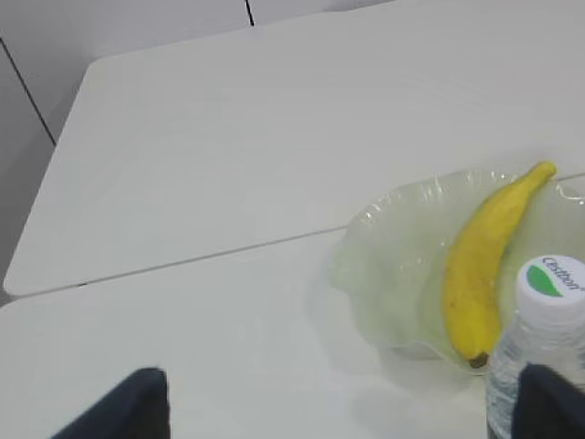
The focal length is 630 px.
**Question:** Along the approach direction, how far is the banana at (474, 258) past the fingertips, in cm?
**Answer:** Something like 33.9 cm.

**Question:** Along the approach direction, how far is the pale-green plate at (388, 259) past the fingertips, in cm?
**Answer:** Something like 38.7 cm.

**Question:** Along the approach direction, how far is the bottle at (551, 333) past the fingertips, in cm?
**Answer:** Something like 13.7 cm.

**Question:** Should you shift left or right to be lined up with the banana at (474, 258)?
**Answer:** Right.

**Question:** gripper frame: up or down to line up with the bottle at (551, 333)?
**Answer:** In the tool frame, pointing straight at the bottle at (551, 333) requires the gripper to move down.

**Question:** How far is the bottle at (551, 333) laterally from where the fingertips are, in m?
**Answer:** Just about 0.092 m right.

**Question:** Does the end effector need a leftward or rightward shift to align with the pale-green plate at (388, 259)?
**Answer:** Right.

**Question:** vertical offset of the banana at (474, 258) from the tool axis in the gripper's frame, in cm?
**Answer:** The gripper's vertical error to the banana at (474, 258), expressed in its own frame, is 10.8 cm down.

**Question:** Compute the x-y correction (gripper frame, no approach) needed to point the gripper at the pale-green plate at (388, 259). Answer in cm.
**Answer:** It's 4.6 cm right and 12.9 cm down in the gripper's frame.

